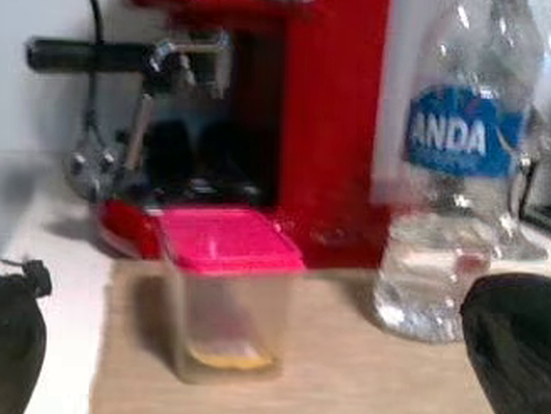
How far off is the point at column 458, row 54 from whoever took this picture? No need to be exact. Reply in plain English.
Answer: The point at column 458, row 54 sits about 342 mm away.
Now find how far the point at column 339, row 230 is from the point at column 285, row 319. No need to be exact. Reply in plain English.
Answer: 167 mm or so.
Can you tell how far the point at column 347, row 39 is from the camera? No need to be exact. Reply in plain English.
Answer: Its depth is about 446 mm.
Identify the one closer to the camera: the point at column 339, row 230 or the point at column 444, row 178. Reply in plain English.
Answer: The point at column 444, row 178 is nearer.
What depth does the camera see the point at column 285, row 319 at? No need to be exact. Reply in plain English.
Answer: 317 mm or so.
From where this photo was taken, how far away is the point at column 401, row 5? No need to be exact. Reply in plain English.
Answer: I'd say 457 mm.
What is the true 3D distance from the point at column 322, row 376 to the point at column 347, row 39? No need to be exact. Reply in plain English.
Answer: approx 220 mm
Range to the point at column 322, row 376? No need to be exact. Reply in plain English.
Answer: 340 mm.
